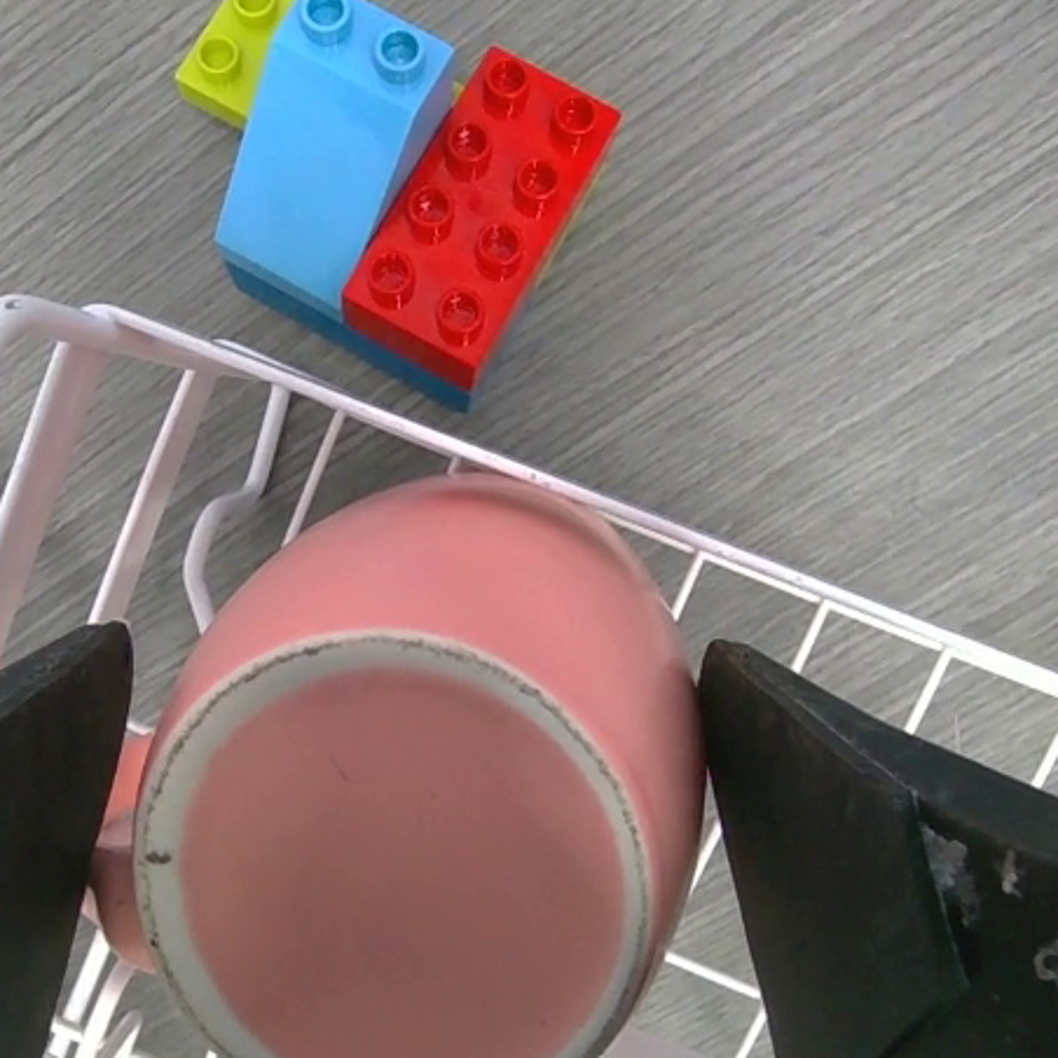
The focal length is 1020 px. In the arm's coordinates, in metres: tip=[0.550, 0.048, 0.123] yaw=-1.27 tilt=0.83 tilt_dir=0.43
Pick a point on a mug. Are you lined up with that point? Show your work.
Mug: pixel (399, 843)
Spot straight below the gripper: (408, 662)
Error right in the image ≈ 0.006 m
Error up in the image ≈ -0.010 m
Image right, in the arm's axes = (cos(yaw), sin(yaw)) = (cos(-1.27), sin(-1.27)) = (0.296, -0.955)
Image up, in the arm's axes = (-sin(yaw), cos(yaw)) = (0.955, 0.296)
Move = error right × image right + error up × image up = 0.006 × (0.296, -0.955) + (-0.010) × (0.955, 0.296) = (-0.008, -0.009) m
New position = tip + move = (0.550, 0.048) + (-0.008, -0.009) = (0.542, 0.039) m
Length of the move = √((-0.008)² + (-0.009)²) = 0.012 m
Lined up (within 0.02 m)? 0.012 < 0.02, so yes
